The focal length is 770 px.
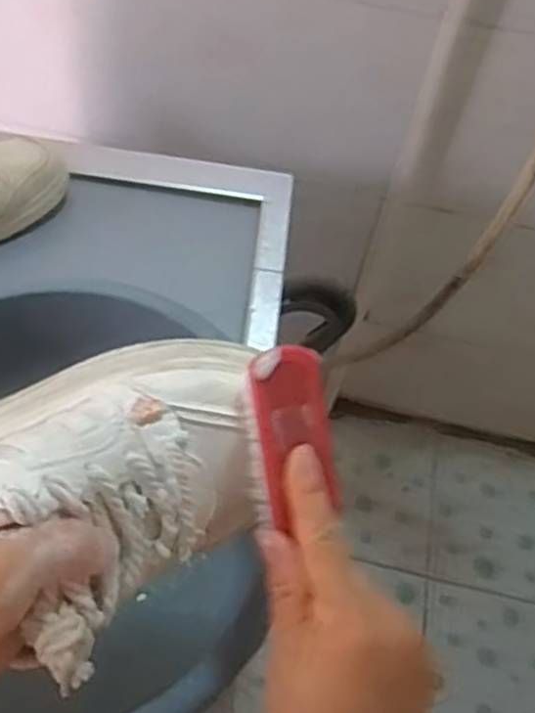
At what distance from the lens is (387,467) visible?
5.263ft

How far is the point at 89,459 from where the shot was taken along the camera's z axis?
34.7 centimetres

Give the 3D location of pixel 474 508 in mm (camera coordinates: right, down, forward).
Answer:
(396, 286, 1537)

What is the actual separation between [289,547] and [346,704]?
2.57 inches

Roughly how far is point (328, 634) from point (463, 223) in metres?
0.928

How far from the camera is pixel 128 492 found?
1.171 ft

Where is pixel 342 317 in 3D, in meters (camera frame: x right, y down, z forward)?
(0.094, -0.051, 0.974)

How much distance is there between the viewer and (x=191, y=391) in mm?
380

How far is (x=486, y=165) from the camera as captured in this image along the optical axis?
3.479 ft

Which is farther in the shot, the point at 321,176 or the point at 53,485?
the point at 321,176

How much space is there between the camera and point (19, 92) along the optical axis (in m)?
1.085

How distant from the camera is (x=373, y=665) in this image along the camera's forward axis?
1.084 ft

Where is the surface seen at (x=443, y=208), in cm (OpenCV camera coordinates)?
(26.1, -22.1, 114.4)

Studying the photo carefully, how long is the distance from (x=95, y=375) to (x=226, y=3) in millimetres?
751

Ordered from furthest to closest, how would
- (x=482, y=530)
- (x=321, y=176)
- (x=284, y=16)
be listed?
(x=482, y=530)
(x=321, y=176)
(x=284, y=16)

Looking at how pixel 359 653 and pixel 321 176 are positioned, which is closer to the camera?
pixel 359 653

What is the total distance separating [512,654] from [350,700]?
1232 mm

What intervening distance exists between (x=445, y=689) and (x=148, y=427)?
1245 millimetres

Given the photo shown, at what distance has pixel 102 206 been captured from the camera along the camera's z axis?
72.3 cm

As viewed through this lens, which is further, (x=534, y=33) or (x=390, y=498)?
(x=390, y=498)

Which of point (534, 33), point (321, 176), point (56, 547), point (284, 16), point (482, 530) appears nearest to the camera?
point (56, 547)

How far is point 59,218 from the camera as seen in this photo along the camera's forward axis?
71.3cm

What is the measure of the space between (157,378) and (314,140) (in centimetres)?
77.4
